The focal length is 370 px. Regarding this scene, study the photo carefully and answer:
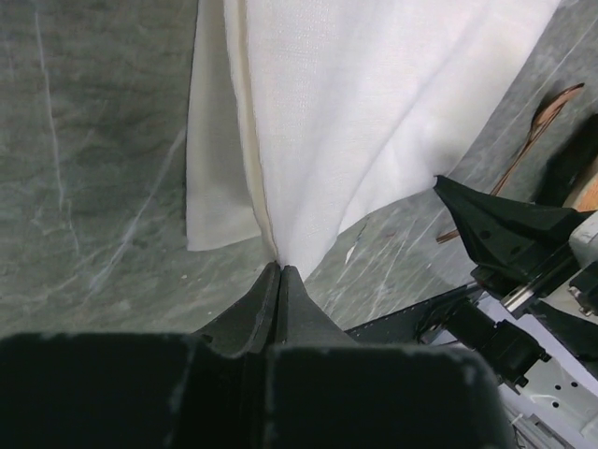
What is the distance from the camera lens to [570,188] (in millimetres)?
492

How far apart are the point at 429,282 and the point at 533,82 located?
257 millimetres

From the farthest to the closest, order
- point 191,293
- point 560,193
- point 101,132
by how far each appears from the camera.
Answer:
point 560,193 > point 191,293 > point 101,132

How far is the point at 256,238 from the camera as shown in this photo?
23.0 centimetres

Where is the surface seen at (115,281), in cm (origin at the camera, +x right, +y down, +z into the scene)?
(-9.2, 2.7, 18.4)

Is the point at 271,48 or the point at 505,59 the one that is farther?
the point at 505,59

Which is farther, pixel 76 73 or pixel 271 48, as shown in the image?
pixel 271 48

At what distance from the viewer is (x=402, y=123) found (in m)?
0.239

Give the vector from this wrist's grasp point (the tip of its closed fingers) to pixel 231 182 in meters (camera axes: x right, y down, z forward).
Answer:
(-0.028, -0.040, 0.040)

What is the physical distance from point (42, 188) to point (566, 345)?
31.2 centimetres

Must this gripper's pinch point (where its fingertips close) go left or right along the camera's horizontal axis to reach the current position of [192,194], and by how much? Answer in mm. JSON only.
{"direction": "left", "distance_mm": 46}

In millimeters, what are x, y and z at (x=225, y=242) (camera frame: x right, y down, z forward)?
(-42, 9, 215)

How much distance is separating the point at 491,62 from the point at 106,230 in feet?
0.863

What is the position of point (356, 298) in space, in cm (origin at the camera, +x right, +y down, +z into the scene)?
(6.0, 7.4, 37.4)

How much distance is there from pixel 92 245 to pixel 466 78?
0.820 ft

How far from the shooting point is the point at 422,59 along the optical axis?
0.212 meters

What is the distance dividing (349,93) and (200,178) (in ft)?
0.296

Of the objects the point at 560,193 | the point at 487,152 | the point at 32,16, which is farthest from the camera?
the point at 560,193

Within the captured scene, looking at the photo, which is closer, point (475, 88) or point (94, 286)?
point (94, 286)

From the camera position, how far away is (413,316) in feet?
1.715

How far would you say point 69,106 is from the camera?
129 mm

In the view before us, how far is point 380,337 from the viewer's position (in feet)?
1.591

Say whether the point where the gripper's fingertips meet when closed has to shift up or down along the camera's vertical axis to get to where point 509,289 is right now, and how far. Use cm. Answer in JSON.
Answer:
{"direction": "down", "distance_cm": 2.6}

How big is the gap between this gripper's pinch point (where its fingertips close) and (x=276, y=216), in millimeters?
31

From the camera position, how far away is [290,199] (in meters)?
0.184

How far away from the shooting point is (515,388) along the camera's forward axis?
0.497 meters
